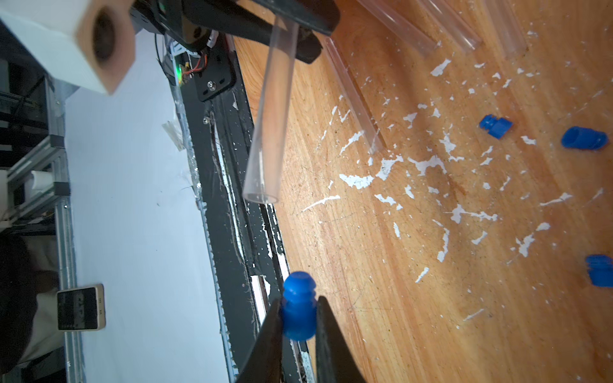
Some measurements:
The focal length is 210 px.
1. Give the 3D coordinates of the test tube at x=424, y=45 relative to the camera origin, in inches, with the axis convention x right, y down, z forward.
(5.3, -5.6, 9.2)
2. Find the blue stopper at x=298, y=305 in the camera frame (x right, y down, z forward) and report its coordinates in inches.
(0.0, 1.7, 3.3)
